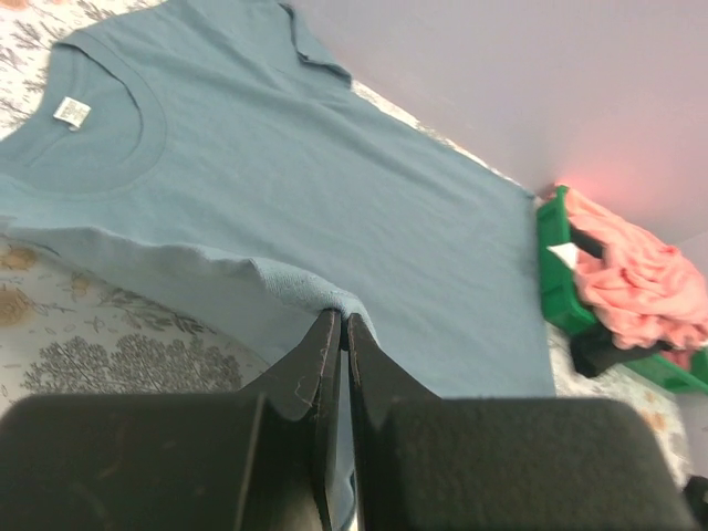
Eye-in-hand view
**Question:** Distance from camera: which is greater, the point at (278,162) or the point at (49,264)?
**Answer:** That would be the point at (278,162).

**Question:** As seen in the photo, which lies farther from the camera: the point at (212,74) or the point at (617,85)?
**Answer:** The point at (617,85) lies farther out.

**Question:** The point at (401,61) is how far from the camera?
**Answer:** Estimated at 0.630 m.

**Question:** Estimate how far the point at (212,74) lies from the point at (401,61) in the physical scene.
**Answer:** Roughly 0.281 m in a straight line.

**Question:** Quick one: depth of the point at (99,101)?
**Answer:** It's about 0.409 m away.

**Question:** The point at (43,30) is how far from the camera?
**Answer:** Somewhere near 0.411 m.

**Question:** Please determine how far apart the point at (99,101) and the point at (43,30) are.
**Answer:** It's about 0.087 m.

